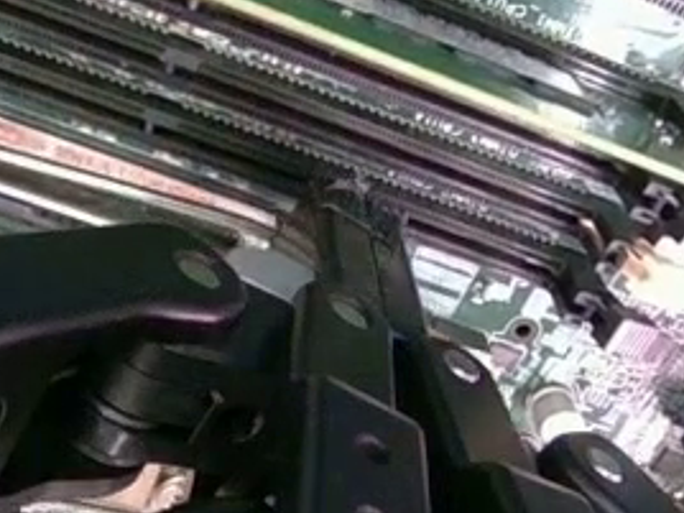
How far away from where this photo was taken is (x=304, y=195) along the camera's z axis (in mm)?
163

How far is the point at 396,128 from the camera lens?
0.157 m

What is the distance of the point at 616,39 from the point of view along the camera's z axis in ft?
0.506

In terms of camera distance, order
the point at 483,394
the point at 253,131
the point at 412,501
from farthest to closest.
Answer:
1. the point at 253,131
2. the point at 483,394
3. the point at 412,501

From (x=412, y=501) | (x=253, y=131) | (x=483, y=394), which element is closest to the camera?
(x=412, y=501)

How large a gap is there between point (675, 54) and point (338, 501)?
0.332 feet

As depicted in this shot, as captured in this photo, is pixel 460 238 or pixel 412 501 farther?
pixel 460 238

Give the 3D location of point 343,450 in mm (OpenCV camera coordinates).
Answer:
(0, 18, 92)

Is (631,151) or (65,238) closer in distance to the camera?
(65,238)

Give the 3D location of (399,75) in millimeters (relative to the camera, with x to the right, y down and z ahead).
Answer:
(8, -27, 151)

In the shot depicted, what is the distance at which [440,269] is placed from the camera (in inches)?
6.85

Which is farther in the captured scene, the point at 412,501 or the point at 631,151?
the point at 631,151

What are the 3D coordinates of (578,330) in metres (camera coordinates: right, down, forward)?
(0.041, 0.013, 0.181)

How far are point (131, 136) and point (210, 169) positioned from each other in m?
0.014

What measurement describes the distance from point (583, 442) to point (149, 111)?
0.257 feet

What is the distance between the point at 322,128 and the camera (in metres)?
0.156

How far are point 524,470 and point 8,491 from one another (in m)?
0.056

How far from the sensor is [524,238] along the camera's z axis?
0.168 meters

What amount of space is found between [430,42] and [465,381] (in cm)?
4.8

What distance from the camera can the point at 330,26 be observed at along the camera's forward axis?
0.139 metres

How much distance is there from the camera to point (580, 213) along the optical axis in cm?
16.4

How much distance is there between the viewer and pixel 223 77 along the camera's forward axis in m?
0.151

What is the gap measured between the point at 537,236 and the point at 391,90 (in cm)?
3.7
